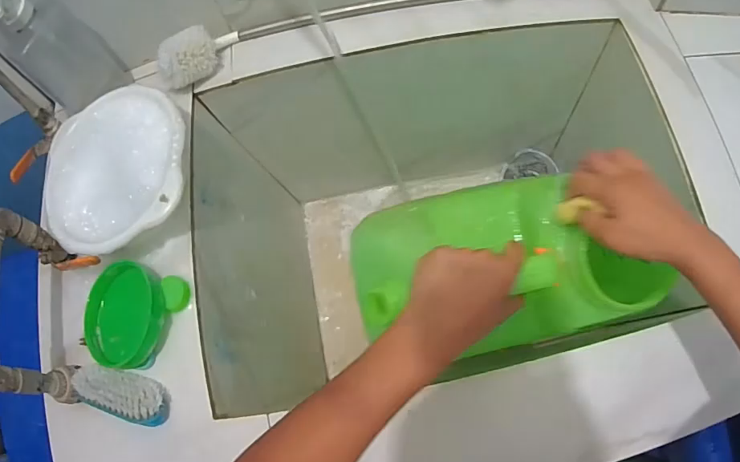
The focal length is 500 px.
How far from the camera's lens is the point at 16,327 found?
0.553 meters

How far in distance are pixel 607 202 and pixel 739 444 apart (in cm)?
59.3

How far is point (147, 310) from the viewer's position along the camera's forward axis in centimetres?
49.0

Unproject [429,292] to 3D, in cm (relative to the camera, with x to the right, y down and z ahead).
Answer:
(4.5, 4.7, 37.6)

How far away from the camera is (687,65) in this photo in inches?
20.99

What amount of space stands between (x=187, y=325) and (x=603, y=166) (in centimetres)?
45.5

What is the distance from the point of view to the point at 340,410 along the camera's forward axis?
34.1 centimetres

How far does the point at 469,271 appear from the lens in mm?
383

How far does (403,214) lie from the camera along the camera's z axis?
1.552ft

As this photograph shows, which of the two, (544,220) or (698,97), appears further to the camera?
(698,97)

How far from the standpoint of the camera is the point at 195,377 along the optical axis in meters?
0.502

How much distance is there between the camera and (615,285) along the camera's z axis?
1.786 feet

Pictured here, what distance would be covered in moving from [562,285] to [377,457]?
0.248m

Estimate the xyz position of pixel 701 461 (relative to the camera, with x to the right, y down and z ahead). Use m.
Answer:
(0.551, 0.400, 0.635)

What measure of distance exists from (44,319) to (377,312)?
1.521 ft

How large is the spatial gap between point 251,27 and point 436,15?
9.65 inches

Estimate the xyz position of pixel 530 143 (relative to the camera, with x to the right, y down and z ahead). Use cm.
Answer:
(29.5, -16.5, 87.8)

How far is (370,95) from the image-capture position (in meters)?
0.711

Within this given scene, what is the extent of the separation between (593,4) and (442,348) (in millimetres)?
509
